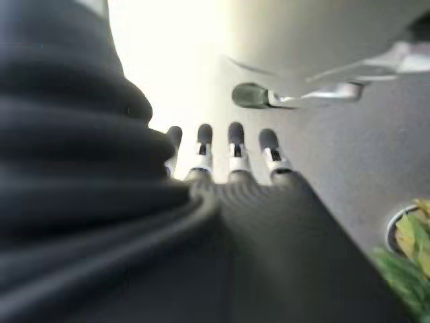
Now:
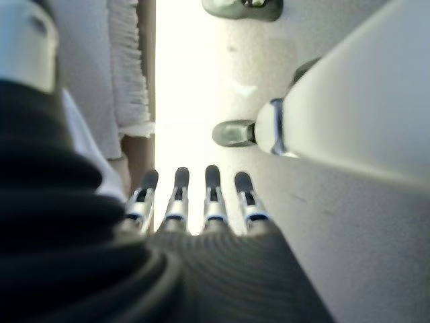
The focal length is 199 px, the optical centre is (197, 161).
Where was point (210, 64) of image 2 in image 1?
[146, 70]
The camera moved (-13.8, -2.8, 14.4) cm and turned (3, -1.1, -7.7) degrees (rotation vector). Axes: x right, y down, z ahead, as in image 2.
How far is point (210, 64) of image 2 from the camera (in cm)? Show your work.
In image 1: (146, 70)
Lens distortion: small
With the camera's turn undone = (146, 70) rotated by (-3, 1.1, 7.7) degrees = (163, 77)
Parallax in x = 163 - 210 = -47 px
Pixels from centre = 163 - 197 = -34 px
Depth = (focal length · move right - pixels from centre · move ahead) / parallax = (199 · (-13.8) - (-34) · 14.4) / (-47) = (-2746.2 - (-489.6)) / (-47) = -2256.6 / (-47) = 48.0 cm
